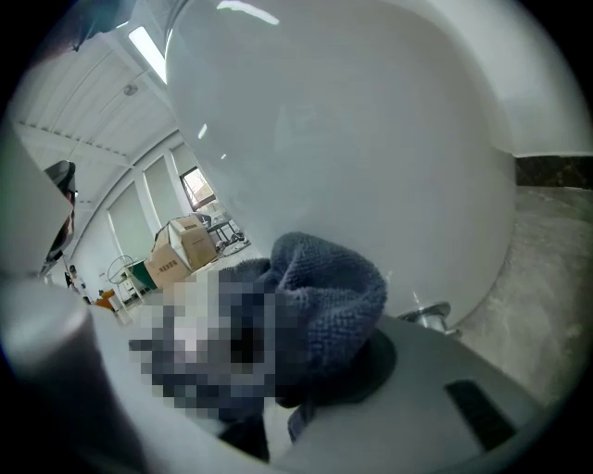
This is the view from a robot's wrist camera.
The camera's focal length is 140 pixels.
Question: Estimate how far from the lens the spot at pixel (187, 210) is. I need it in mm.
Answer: From where the picture was taken, the spot at pixel (187, 210) is about 2345 millimetres away.

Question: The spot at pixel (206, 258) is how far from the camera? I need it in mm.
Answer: From where the picture was taken, the spot at pixel (206, 258) is about 1586 millimetres away.

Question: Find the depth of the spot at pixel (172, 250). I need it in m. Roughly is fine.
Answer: In camera coordinates, the spot at pixel (172, 250) has a depth of 1.20 metres.

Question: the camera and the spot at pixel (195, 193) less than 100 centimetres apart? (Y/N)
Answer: N.

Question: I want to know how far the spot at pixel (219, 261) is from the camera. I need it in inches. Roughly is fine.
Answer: The z-distance from the camera to the spot at pixel (219, 261) is 51 inches.

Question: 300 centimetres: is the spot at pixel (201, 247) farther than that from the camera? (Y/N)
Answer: N.

